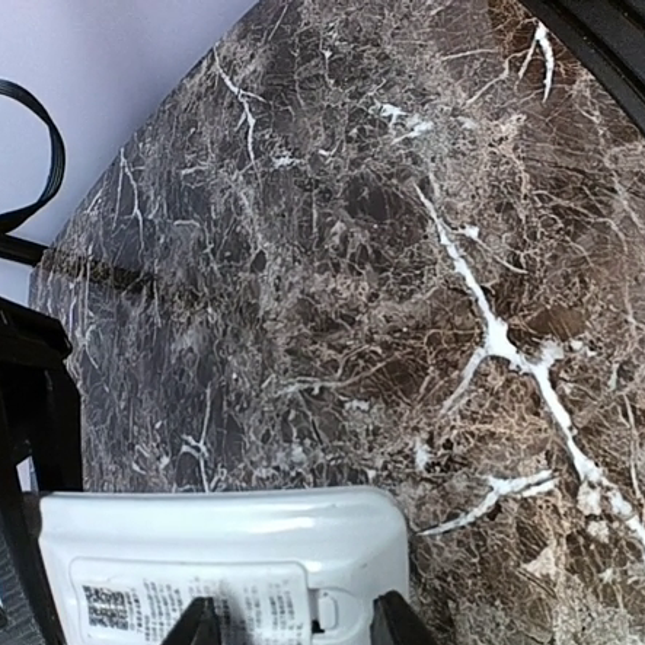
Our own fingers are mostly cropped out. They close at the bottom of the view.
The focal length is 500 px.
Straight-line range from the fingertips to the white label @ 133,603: 3.8 cm.
